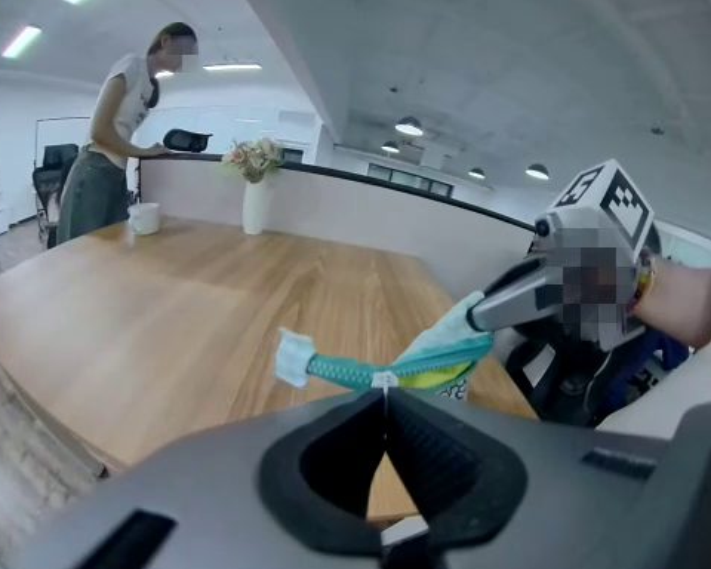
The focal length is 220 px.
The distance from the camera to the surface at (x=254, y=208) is 707mm.
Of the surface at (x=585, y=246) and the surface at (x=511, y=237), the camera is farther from the surface at (x=511, y=237).
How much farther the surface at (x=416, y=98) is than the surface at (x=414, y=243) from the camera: 2785mm.
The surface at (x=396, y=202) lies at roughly 776mm from the camera.
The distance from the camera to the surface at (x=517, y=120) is 3224mm.
